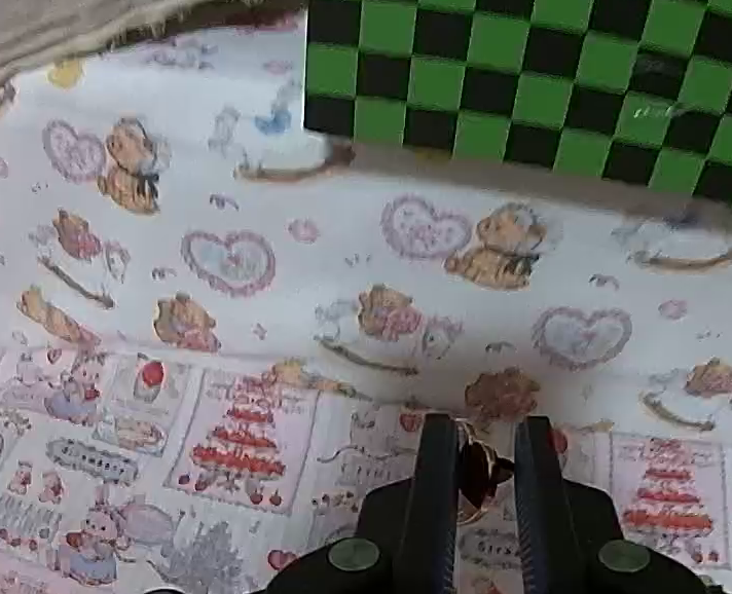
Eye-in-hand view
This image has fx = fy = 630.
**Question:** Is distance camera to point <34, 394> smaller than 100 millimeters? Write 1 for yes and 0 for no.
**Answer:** 0

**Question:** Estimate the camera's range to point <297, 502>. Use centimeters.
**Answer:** The depth is 23.1 centimeters.

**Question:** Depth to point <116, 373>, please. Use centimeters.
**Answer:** I'd say 27.2 centimeters.

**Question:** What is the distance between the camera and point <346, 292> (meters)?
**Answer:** 0.227 meters.

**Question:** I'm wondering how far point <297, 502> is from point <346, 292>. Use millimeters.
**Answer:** It comes to 82 millimeters.

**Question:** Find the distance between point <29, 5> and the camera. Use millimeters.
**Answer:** Its depth is about 175 millimeters.

